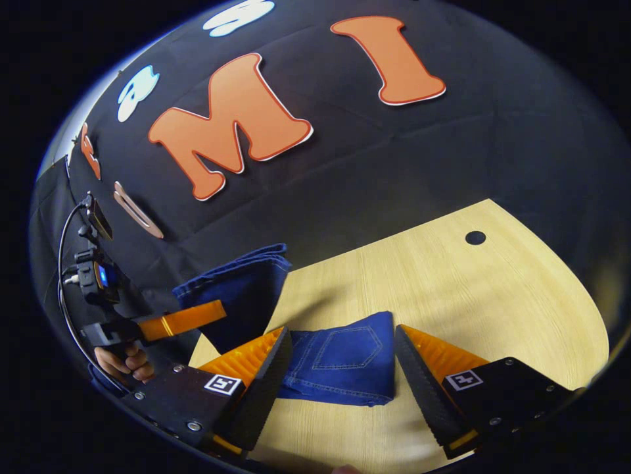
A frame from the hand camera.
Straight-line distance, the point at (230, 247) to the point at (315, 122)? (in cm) 45.0 cm
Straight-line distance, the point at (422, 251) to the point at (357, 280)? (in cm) 17.3 cm
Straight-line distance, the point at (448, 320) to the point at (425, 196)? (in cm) 33.2 cm
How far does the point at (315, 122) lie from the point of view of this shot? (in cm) 34.6 cm
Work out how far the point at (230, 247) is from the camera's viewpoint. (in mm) 591 mm
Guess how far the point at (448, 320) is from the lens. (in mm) 272 mm
